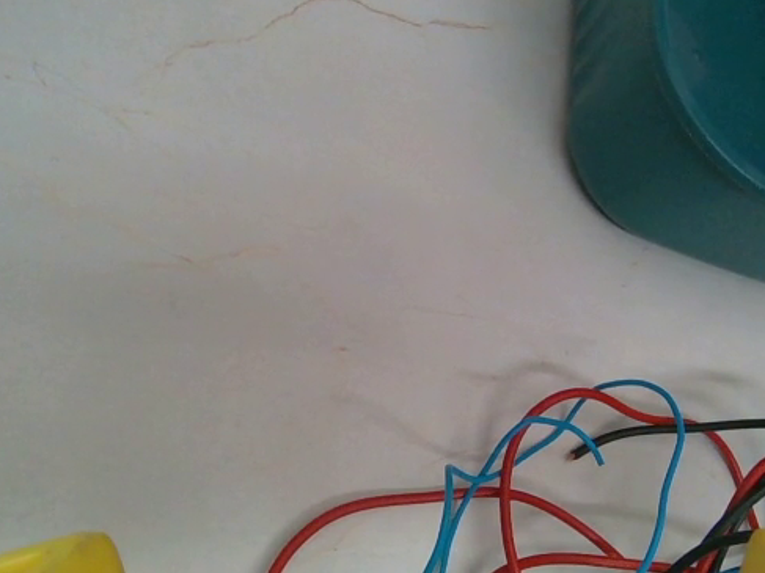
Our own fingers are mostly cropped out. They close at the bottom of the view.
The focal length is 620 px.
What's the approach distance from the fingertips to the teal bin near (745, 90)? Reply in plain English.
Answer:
Still 0.250 m.
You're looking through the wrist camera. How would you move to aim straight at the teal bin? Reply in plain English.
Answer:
Needs 0.154 m to the right and 0.050 m up to point at the teal bin.
